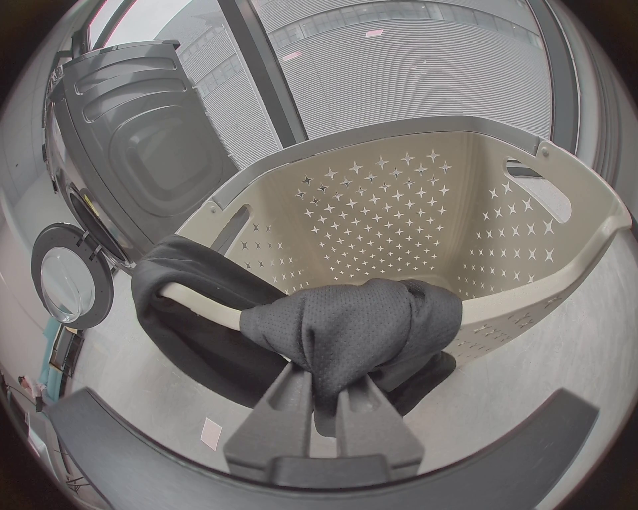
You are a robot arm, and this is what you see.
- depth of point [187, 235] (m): 0.149
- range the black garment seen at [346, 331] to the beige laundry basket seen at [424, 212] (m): 0.286
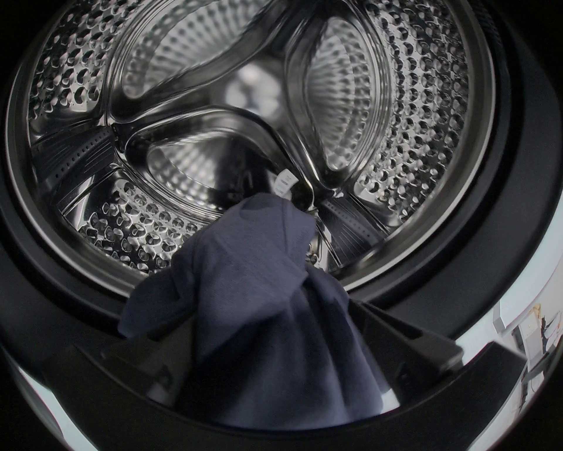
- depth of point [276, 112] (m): 0.190
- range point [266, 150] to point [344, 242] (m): 0.199
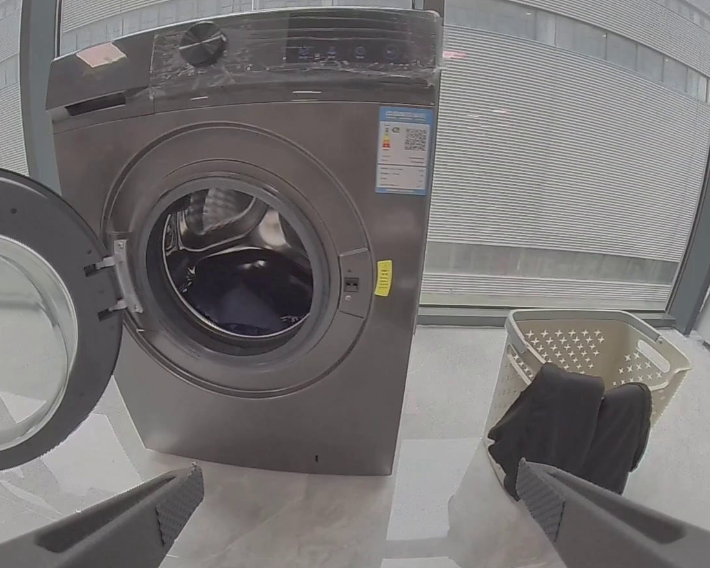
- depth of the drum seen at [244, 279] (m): 0.761
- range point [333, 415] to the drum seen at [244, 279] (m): 0.374
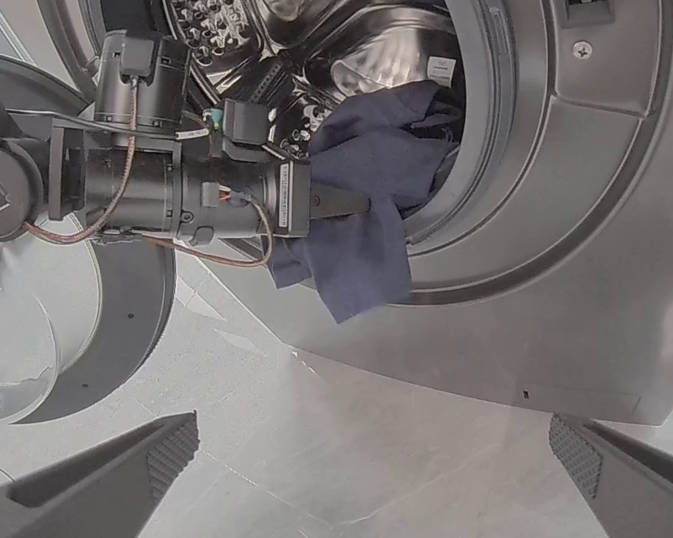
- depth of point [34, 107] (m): 0.269
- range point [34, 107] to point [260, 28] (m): 0.372
